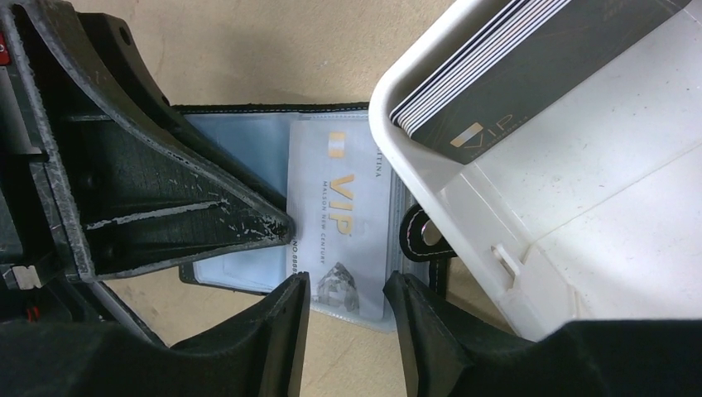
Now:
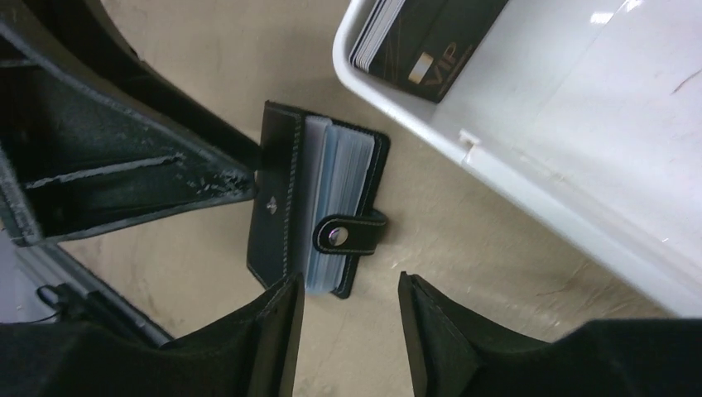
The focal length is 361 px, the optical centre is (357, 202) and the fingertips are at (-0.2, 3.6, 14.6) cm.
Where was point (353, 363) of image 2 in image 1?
[351, 391]
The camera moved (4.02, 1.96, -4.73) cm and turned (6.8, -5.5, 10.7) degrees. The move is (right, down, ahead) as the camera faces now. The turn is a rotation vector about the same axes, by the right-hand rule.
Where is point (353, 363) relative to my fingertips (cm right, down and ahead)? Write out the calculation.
Match in image 1: (351, 391)
Lens distortion: small
Without the rotation = (351, 391) rotated by (-6.8, 5.5, -10.7) degrees = (429, 445)
Parallax in y = 445 − 363 = 82 px
Pixels from centre = 445 − 202 = 243 px
Depth = (focal length × move down − pixels from centre × move ahead) ÷ parallax = (361 × 1.96 − 243 × (-4.73)) ÷ 82 = (707.56 − (-1149.39)) ÷ 82 = 1856.95 ÷ 82 = 22.6 cm
Right of the camera = (x − centre x) × depth ÷ focal length = (353 − 357) × 22.6 ÷ 361 = -0.3 cm
Down from the camera = (y − centre y) × depth ÷ focal length = (363 − 202) × 22.6 ÷ 361 = 10.1 cm
Offset = (right, down, depth) − fingertips = (-0.3, 10.1, 22.6) − (-0.2, 3.6, 14.6) = (-0.1, 6.5, 8.0) cm
Between the fingers? no
